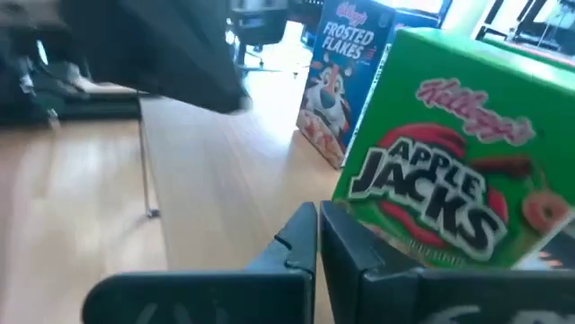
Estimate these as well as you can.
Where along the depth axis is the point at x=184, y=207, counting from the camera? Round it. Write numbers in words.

Seven inches

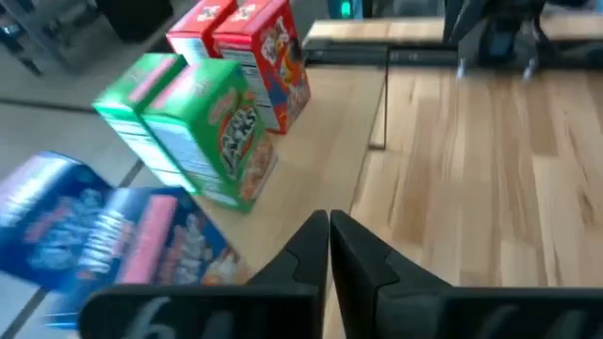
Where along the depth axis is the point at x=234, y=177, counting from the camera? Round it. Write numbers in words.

Ten inches

